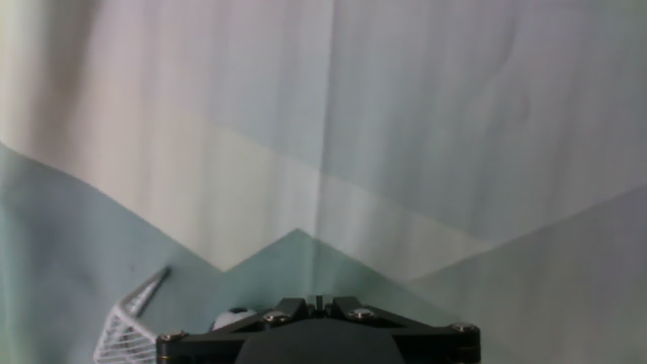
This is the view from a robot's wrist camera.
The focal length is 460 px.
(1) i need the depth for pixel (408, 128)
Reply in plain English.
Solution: The depth is 25.9 cm.
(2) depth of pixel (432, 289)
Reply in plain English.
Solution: Pixel (432, 289) sits about 27.2 cm away.
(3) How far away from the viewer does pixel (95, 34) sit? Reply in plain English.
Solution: I'd estimate 26.1 cm.
